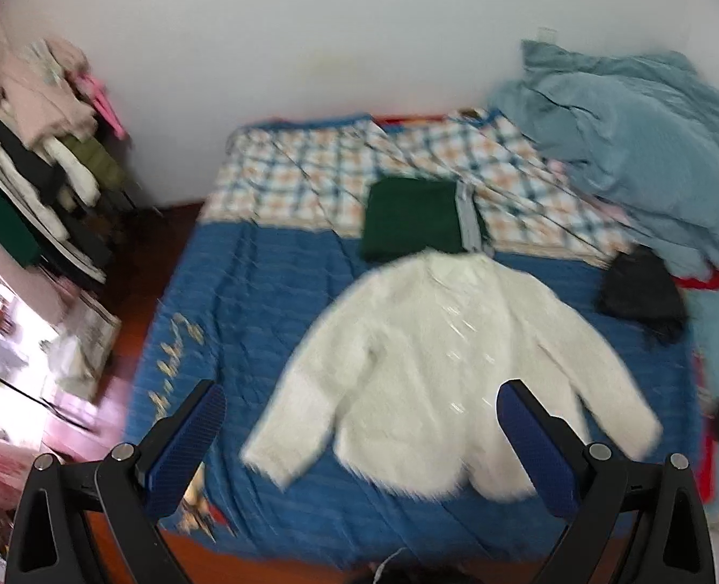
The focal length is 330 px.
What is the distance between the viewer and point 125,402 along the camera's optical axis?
3.723ft

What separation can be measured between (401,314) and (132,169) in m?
1.755

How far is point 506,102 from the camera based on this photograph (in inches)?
36.36

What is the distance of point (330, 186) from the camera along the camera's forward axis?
100.0 centimetres

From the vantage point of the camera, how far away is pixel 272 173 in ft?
3.514

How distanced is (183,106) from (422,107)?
1060mm

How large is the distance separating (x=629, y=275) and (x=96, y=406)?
2150 millimetres

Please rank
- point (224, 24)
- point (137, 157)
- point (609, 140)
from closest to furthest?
point (609, 140)
point (224, 24)
point (137, 157)

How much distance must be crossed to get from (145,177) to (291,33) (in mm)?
1205

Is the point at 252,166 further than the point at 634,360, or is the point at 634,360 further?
the point at 252,166

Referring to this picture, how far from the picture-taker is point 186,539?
1.658ft

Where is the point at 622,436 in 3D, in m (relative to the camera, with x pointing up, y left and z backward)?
(-0.323, -0.577, -0.497)

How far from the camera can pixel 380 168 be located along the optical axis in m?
1.022

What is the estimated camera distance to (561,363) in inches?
24.35

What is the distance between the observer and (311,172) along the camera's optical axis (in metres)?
1.045

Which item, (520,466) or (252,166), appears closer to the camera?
(520,466)

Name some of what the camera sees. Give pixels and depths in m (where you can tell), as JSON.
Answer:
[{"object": "black garment", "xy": [637, 291], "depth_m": 0.643}, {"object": "white cardigan", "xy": [443, 366], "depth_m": 0.664}, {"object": "folded green garment", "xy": [411, 221], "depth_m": 0.818}, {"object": "blue striped bedspread", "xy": [250, 307], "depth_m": 0.802}, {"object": "clothes rack", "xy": [30, 184]}]

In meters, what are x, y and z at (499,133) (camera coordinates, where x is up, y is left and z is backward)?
(0.523, -0.466, -0.932)
